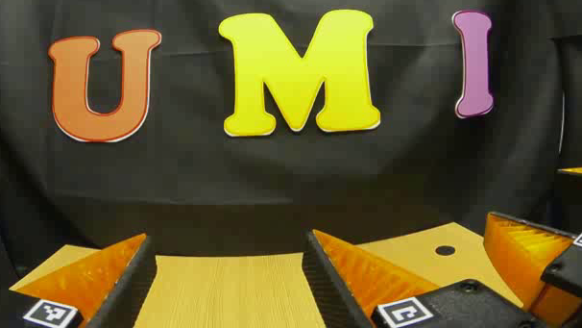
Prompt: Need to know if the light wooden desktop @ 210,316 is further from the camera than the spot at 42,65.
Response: no

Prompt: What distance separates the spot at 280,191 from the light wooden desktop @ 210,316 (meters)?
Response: It's about 0.343 meters.

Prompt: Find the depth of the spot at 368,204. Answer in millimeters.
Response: 729 millimeters or so.

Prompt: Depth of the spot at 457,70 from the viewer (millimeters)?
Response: 649 millimeters, roughly.

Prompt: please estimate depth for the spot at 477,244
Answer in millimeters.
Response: Maybe 640 millimeters.

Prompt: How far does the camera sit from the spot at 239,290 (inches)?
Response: I'd estimate 21.2 inches.

